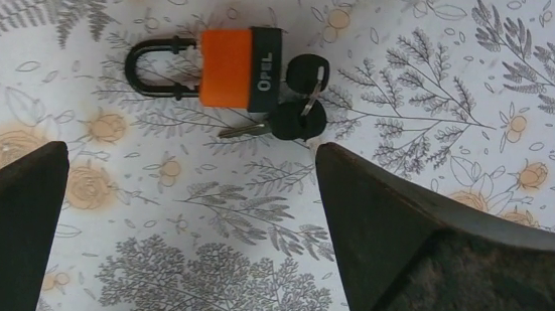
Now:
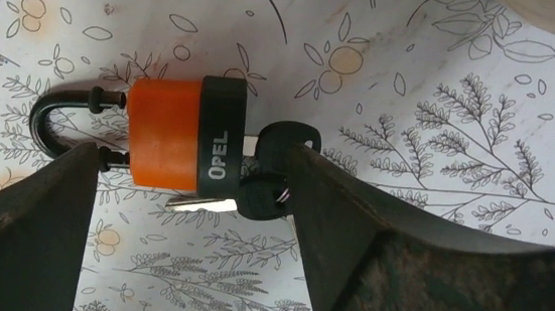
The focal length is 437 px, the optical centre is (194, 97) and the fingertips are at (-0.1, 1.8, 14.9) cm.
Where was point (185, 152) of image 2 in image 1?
[241, 77]
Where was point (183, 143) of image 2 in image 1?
[239, 71]
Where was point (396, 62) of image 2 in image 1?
[370, 20]
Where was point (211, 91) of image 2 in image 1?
[259, 31]
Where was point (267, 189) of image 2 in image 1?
[295, 110]
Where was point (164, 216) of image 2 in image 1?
[215, 147]
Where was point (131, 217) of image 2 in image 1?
[190, 149]
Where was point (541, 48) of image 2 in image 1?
[456, 10]
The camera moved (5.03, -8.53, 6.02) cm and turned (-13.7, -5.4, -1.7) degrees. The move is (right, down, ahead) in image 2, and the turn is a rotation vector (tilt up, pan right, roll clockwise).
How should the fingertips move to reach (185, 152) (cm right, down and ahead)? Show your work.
Match in image 1: (241, 77)
Lens distortion: small
Without the rotation = (241, 77) rotated by (13.7, 5.4, 1.7) degrees = (288, -30)
Disparity in y = -30 - 152 = -182 px
Pixels from centre = -30 - 97 = -127 px
Depth = (focal length * move down - pixels from centre * move ahead) / disparity = (437 * (-8.53) - (-127) * 6.02) / (-182) = (-3727.61 - (-764.54)) / (-182) = -2963.07 / (-182) = 16.3 cm
Right of the camera = (x - centre x) * depth / focal length = (185 - 194) * 16.3 / 437 = -0.3 cm
Down from the camera = (y - centre y) * depth / focal length = (152 - 97) * 16.3 / 437 = 2.1 cm
Offset = (right, down, depth) - fingertips = (-0.3, 2.1, 16.3) - (-0.1, 1.8, 14.9) = (-0.2, 0.3, 1.4) cm
Between the fingers? maybe
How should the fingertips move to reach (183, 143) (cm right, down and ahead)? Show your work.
Match in image 1: (239, 71)
Lens distortion: small
Without the rotation = (239, 71) rotated by (13.7, 5.4, 1.7) degrees = (287, -37)
Disparity in y = -37 - 143 = -180 px
Pixels from centre = -37 - 97 = -134 px
Depth = (focal length * move down - pixels from centre * move ahead) / disparity = (437 * (-8.53) - (-134) * 6.02) / (-180) = (-3727.61 - (-806.68)) / (-180) = -2920.93 / (-180) = 16.2 cm
Right of the camera = (x - centre x) * depth / focal length = (183 - 194) * 16.2 / 437 = -0.4 cm
Down from the camera = (y - centre y) * depth / focal length = (143 - 97) * 16.2 / 437 = 1.7 cm
Offset = (right, down, depth) - fingertips = (-0.4, 1.7, 16.2) - (-0.1, 1.8, 14.9) = (-0.3, -0.1, 1.3) cm
Between the fingers? maybe
